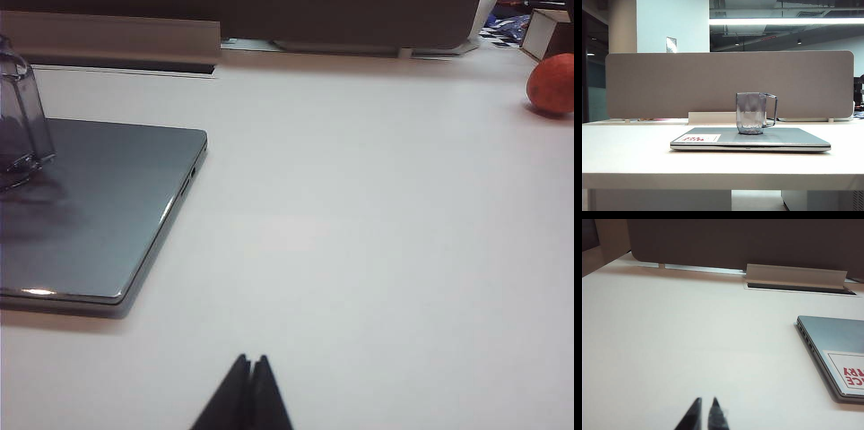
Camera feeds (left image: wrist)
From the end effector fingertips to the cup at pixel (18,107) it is 28 cm.
